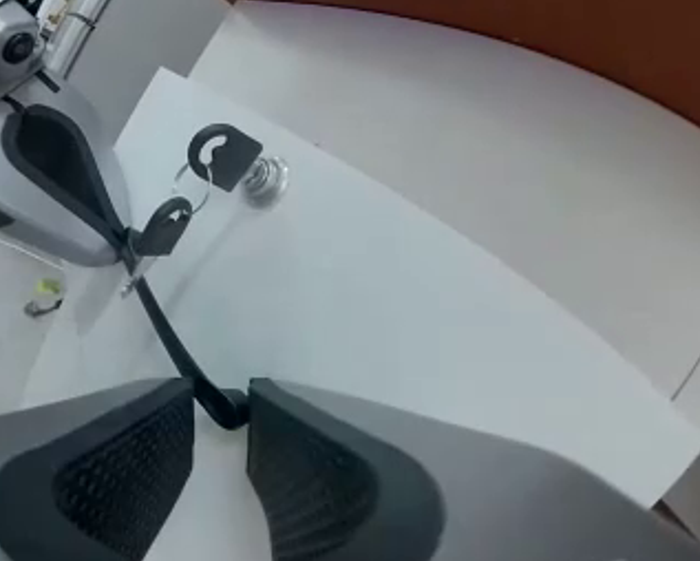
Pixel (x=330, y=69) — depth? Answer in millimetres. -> 156 mm
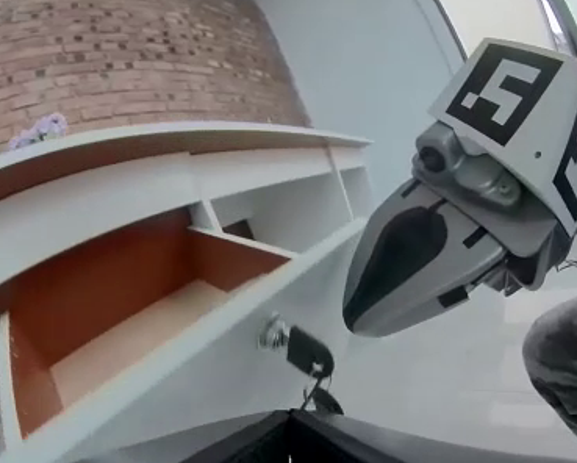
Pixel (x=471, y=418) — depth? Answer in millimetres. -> 373 mm
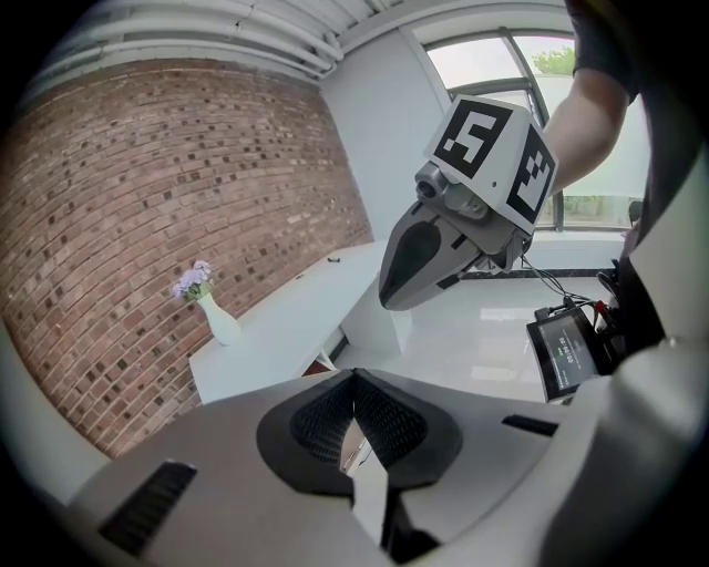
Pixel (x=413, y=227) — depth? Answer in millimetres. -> 160 mm
